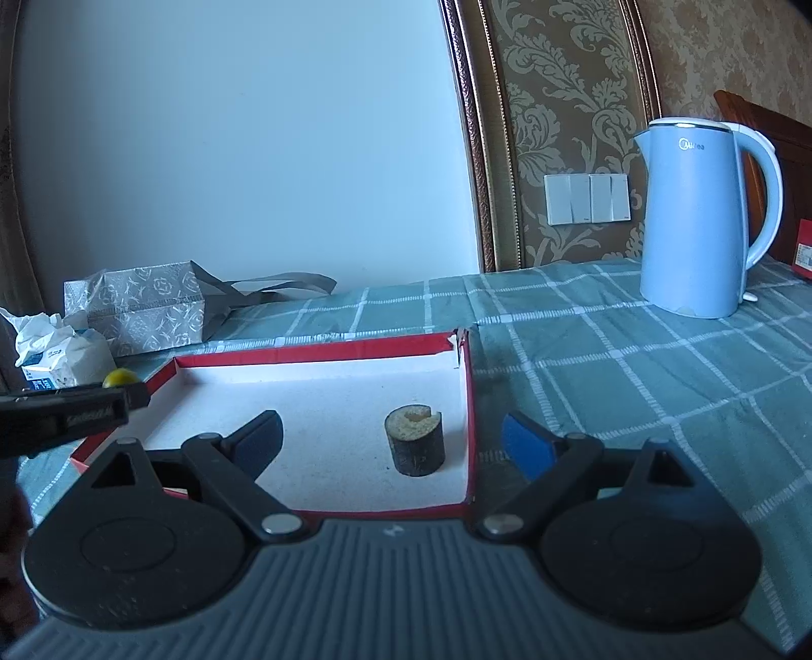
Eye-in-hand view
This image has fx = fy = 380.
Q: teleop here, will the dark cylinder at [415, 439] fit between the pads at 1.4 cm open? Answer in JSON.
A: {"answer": false}
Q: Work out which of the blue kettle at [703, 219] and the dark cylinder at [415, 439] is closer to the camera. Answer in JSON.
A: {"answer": "dark cylinder"}
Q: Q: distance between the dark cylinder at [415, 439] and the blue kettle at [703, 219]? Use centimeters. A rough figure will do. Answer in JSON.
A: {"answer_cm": 39}
